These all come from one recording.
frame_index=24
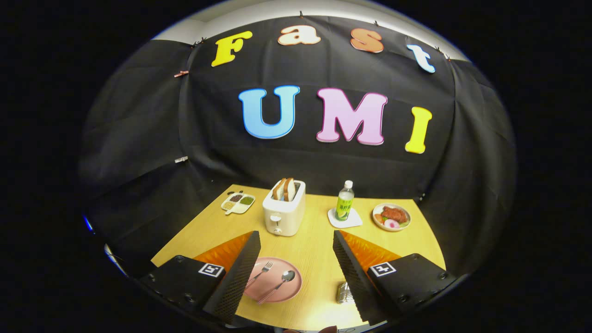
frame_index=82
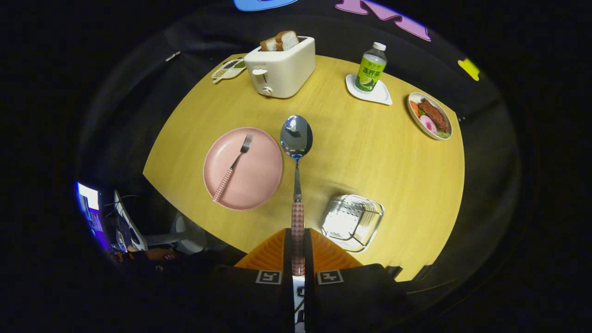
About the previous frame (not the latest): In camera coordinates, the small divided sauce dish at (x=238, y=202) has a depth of 0.725 m.
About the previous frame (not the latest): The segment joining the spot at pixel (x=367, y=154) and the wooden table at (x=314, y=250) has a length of 0.591 m.
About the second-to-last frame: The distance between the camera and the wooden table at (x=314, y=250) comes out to 0.471 m.
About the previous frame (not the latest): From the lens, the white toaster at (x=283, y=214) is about 0.475 m away.
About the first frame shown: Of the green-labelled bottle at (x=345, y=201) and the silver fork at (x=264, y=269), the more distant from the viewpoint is the green-labelled bottle.
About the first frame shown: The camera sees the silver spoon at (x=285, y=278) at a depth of 0.347 m.
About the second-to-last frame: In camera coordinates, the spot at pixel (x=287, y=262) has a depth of 0.396 m.
